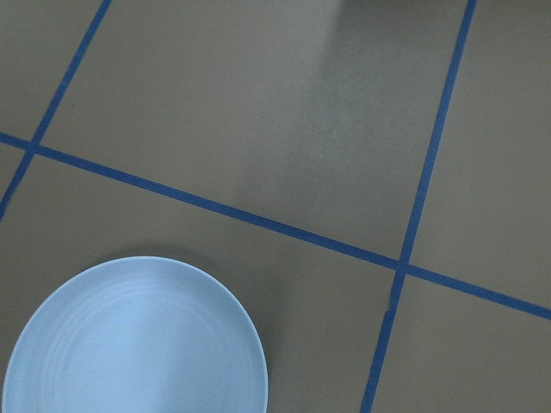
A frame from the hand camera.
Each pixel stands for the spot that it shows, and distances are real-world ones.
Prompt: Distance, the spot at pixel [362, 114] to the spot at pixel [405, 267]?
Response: 6.6 inches

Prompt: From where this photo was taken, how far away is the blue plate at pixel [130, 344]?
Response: 14.7 inches

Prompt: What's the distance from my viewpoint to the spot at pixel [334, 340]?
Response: 15.0 inches

